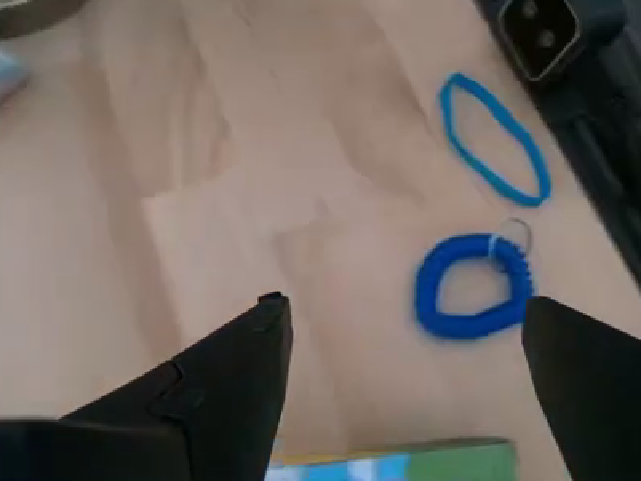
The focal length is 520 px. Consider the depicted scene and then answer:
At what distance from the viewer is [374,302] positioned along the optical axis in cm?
21.9

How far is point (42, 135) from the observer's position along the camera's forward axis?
237 millimetres

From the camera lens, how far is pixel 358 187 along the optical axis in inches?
9.30

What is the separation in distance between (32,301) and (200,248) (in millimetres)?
67

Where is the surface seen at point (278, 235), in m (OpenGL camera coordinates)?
(-0.017, 0.002, -0.227)

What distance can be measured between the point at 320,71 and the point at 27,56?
13.6 centimetres

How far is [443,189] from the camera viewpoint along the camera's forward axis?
0.24 meters

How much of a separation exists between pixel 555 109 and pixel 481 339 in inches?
4.88

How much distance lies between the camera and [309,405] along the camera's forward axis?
20.5cm

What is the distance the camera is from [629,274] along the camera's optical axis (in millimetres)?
229

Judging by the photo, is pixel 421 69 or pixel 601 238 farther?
pixel 421 69

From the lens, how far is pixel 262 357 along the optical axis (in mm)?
87

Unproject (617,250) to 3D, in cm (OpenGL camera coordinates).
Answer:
(14.1, -0.5, -23.3)

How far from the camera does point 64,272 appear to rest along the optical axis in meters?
0.22

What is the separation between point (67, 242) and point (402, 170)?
0.483 feet

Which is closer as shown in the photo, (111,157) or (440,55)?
(111,157)

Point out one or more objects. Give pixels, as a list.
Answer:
- flat blue band (494, 136)

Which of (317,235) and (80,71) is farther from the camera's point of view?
(80,71)
